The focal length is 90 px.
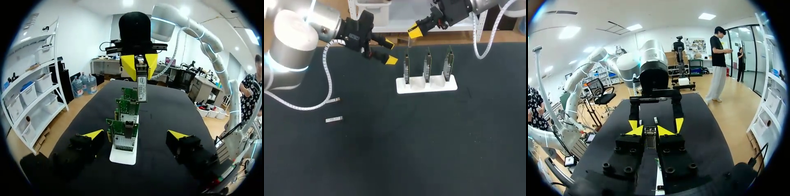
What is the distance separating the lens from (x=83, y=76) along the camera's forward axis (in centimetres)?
182.3

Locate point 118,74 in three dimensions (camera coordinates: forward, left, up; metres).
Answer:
(3.256, 0.634, 0.982)

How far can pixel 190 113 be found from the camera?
0.444 meters

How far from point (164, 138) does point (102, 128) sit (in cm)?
24.6

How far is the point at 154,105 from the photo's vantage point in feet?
1.582

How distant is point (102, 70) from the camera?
10.546 feet

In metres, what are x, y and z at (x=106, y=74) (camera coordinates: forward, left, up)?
(3.298, 1.165, 1.041)

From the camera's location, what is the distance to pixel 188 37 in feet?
6.668

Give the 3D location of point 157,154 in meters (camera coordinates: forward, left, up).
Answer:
(0.239, -0.075, -0.184)

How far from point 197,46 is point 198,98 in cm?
214.9

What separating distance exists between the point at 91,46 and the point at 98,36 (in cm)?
54.5

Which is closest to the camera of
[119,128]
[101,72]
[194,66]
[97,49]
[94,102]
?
[119,128]

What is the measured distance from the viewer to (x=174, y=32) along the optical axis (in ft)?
6.779

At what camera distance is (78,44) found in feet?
5.130

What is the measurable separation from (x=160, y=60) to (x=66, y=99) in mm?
3014

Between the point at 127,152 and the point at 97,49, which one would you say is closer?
the point at 127,152

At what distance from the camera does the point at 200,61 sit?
232.3cm

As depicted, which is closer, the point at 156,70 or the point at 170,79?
the point at 170,79

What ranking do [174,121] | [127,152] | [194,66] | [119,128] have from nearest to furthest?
[119,128], [127,152], [174,121], [194,66]

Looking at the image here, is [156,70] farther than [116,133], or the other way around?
[156,70]

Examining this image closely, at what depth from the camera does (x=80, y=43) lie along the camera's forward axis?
1.610 meters

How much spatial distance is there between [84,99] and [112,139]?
1821mm

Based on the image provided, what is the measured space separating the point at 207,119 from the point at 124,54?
7.346 ft
